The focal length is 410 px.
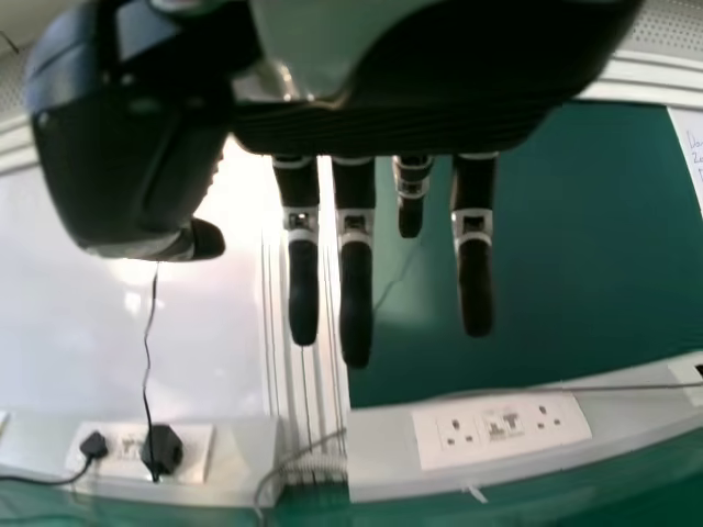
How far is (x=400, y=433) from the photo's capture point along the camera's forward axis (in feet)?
1.669

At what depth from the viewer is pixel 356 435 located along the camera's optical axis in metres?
0.512

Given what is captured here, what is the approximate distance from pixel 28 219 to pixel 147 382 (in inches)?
15.11

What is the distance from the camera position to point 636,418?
0.474 meters

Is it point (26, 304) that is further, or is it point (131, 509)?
point (26, 304)

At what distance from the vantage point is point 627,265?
0.593 metres

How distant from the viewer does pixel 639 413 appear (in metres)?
0.480

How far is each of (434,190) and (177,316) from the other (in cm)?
43.4

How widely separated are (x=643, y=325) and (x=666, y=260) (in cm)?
12.1

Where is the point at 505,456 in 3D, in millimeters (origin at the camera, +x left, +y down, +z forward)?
(-159, 233, 456)

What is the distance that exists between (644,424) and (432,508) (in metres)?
0.311

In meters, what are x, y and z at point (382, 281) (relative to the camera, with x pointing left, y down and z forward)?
(-0.012, 0.026, 0.595)

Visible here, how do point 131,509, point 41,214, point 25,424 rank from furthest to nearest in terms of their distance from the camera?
1. point 41,214
2. point 25,424
3. point 131,509

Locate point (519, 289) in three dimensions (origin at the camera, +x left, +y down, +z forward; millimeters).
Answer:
(-215, 39, 593)

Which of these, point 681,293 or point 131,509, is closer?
point 131,509

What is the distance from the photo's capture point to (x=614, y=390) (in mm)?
518

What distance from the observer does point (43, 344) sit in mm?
555

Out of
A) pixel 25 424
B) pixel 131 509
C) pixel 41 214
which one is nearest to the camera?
pixel 131 509

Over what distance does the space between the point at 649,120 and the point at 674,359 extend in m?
0.432

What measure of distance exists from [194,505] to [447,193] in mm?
555

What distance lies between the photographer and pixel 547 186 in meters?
0.623

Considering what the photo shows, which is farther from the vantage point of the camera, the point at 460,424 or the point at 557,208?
the point at 557,208

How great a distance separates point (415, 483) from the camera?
446 millimetres
